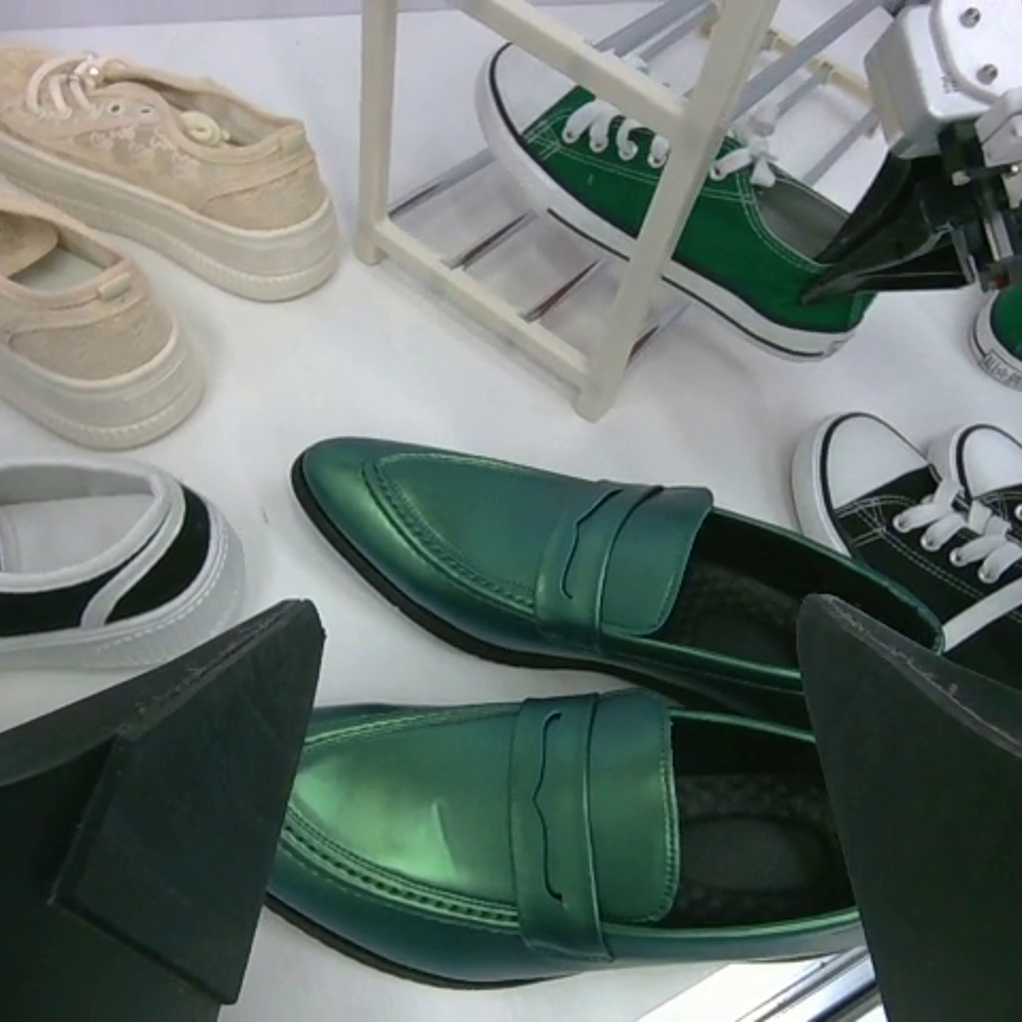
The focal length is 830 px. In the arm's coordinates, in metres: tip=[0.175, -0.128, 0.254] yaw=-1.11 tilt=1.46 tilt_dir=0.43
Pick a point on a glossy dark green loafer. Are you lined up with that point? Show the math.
Glossy dark green loafer: pixel (661, 590)
Spot straight below the gripper: (457, 840)
Error right in the image ≈ 0.070 m
Error up in the image ≈ 0.090 m
Image right, in the arm's axes = (cos(yaw), sin(yaw)) = (cos(-1.11), sin(-1.11)) = (0.445, -0.896)
Image up, in the arm's axes = (-sin(yaw), cos(yaw)) = (0.896, 0.445)
Move = error right × image right + error up × image up = 0.070 × (0.445, -0.896) + 0.090 × (0.896, 0.445) = (0.112, -0.023) m
New position = tip + move = (0.175, -0.128) + (0.112, -0.023) = (0.287, -0.151) m
Distance to move = √(0.112² + (-0.023)²) = 0.114 m
Lined up (within 0.02 m)? 0.114 ≥ 0.02, so no
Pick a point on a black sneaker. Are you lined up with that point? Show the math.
Black sneaker: pixel (1012, 601)
Spot straight below the gripper: (457, 840)
Error right in the image ≈ 0.258 m
Error up in the image ≈ 0.119 m
Image right, in the arm's axes = (cos(yaw), sin(yaw)) = (cos(-1.11), sin(-1.11)) = (0.445, -0.896)
Image up, in the arm's axes = (-sin(yaw), cos(yaw)) = (0.896, 0.445)
Move = error right × image right + error up × image up = 0.258 × (0.445, -0.896) + 0.119 × (0.896, 0.445) = (0.221, -0.178) m
New position = tip + move = (0.175, -0.128) + (0.221, -0.178) = (0.396, -0.306) m
Distance to move = √(0.221² + (-0.178)²) = 0.284 m
Lined up (within 0.02 m)? 0.284 ≥ 0.02, so no
